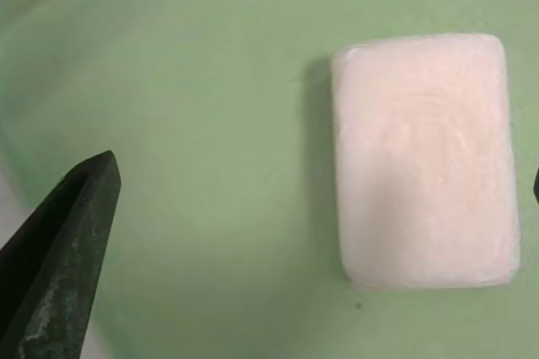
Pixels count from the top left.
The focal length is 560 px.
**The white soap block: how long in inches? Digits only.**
3.3

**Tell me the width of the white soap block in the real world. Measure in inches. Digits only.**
2.3

